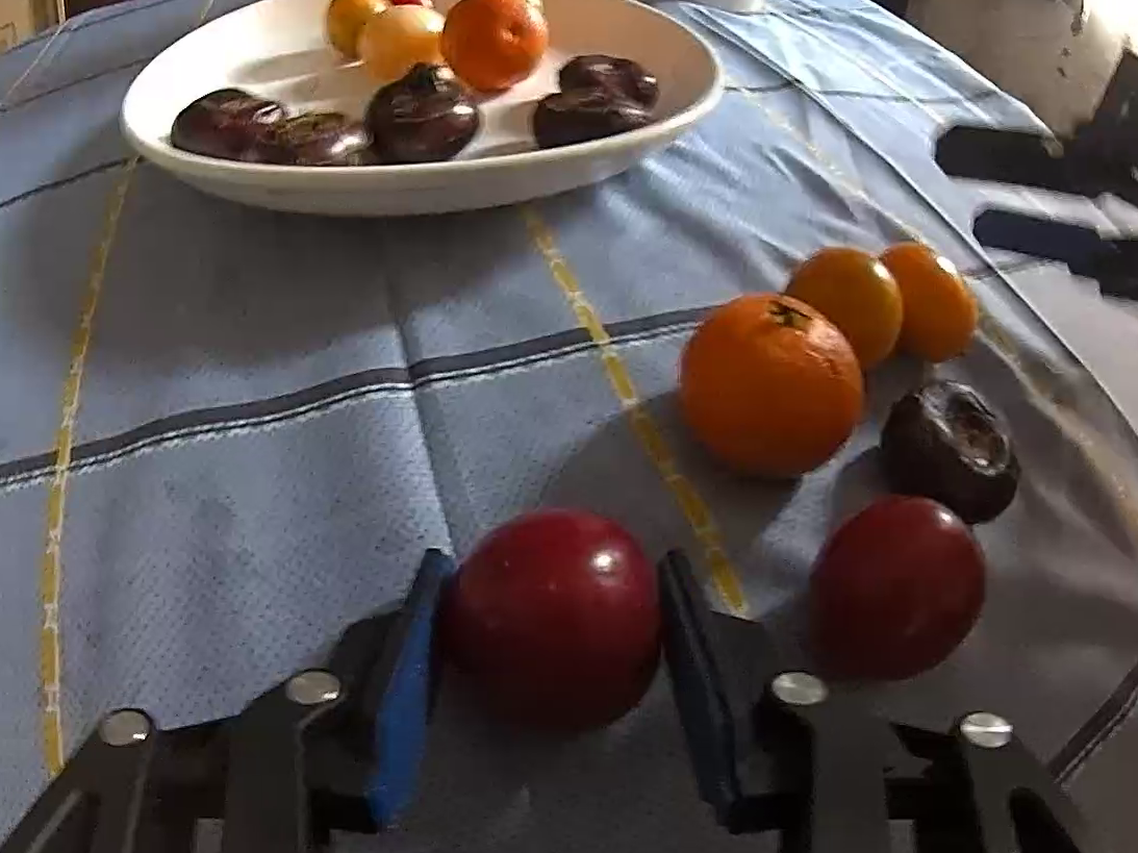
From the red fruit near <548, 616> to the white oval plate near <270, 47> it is 12.9 inches.
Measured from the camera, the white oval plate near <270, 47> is 11.0 inches away.
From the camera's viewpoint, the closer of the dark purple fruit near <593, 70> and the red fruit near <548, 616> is the red fruit.
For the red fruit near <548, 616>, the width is 1.4 inches.
